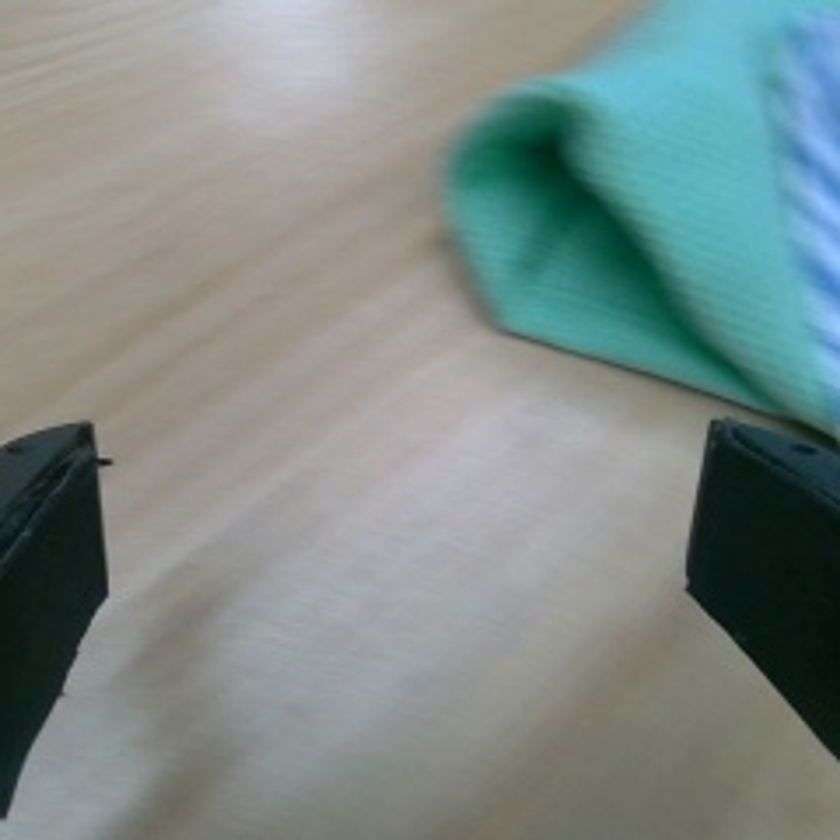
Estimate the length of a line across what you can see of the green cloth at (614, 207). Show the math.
Real size ~ 6.1 cm
Opposite edges: (448, 202), (780, 213)
Size in the image = sqrt((780 - 448)**2 + (213 - 202)**2) = 332 px
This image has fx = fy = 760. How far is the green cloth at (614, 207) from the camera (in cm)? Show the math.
Depth = focal length * real size / size in the image = 760 * 6.1 / 332 = 14.0 cm
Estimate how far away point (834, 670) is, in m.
0.074
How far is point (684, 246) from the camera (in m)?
0.135
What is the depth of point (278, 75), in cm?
18.3
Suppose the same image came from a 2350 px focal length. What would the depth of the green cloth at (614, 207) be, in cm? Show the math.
Depth = focal length * real size / size in the image = 2350 * 6.1 / 332 = 43.2 cm
